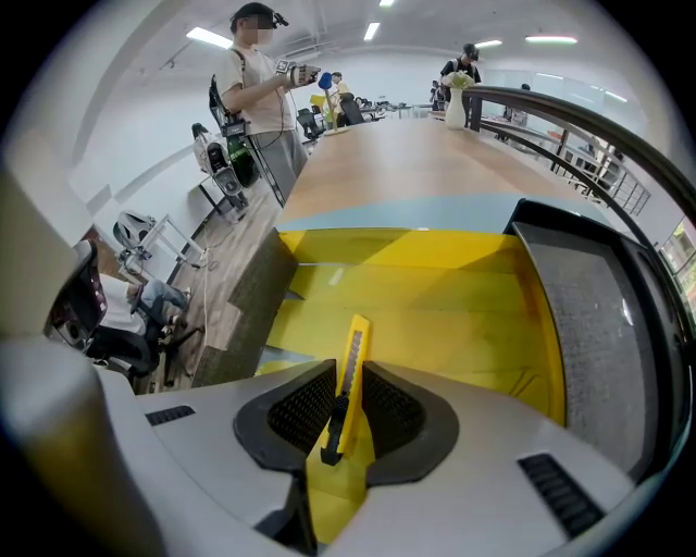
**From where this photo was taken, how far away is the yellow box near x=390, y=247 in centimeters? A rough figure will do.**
13cm

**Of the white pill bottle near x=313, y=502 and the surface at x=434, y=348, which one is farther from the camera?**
not in view

